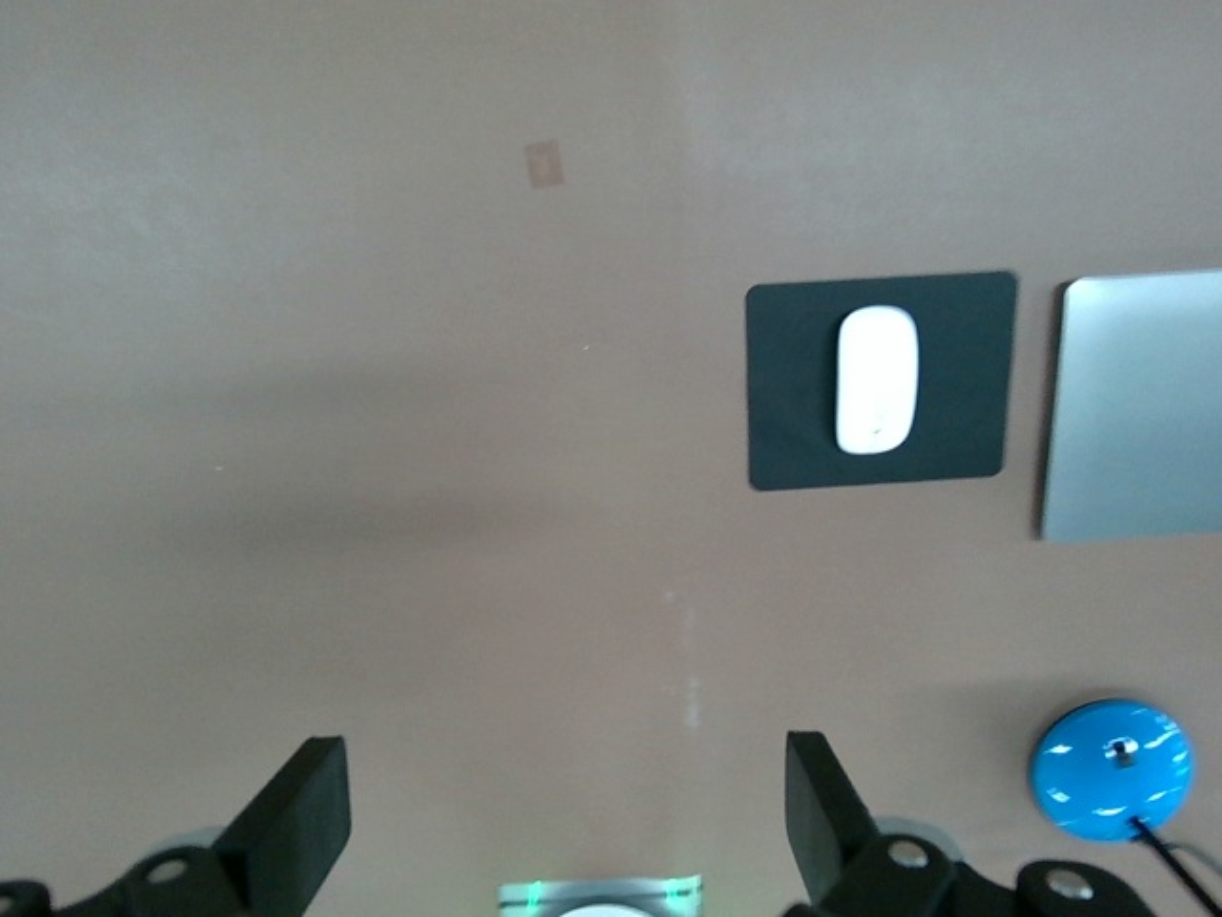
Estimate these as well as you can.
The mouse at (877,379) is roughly 63mm across.
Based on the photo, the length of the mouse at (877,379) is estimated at 114mm.
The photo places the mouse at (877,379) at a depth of 568mm.
